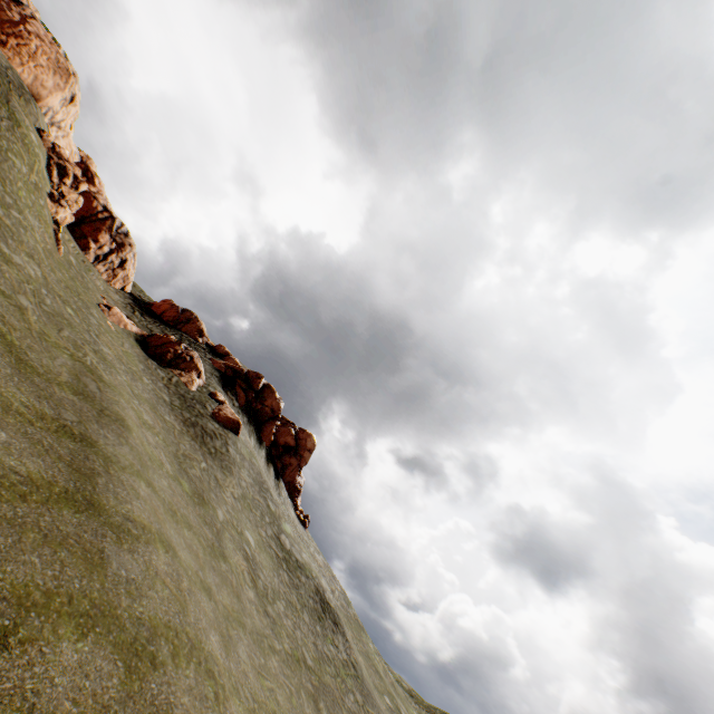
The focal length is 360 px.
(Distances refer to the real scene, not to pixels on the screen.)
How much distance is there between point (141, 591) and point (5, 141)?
1044 inches

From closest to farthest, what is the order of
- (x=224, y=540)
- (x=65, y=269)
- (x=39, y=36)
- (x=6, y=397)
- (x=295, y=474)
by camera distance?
(x=6, y=397)
(x=224, y=540)
(x=65, y=269)
(x=39, y=36)
(x=295, y=474)

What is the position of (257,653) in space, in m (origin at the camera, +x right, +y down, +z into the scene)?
(-3.83, 11.38, 13.71)

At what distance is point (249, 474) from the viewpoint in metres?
27.9

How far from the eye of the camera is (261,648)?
47.3 ft

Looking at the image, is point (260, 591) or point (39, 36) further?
point (39, 36)

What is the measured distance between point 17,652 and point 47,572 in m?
1.53

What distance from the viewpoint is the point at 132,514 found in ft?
33.1

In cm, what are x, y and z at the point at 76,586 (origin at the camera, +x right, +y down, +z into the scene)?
(-531, 434, 676)

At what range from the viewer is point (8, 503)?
6961 mm

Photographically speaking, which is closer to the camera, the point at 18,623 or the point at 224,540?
the point at 18,623

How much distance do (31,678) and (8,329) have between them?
37.4 feet

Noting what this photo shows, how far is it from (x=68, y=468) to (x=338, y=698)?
18590mm

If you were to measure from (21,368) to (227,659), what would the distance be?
1089 cm

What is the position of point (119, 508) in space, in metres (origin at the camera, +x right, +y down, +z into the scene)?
(-6.55, 4.18, 9.87)

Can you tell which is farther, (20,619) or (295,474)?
(295,474)

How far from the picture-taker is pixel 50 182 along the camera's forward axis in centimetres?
2680

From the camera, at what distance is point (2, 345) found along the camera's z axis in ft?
36.6

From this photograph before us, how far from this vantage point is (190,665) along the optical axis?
26.7 ft

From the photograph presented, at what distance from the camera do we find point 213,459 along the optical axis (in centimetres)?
2448

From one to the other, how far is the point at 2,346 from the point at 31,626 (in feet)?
30.6

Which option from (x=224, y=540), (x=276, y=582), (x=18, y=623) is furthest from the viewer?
(x=276, y=582)

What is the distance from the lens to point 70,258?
2742cm
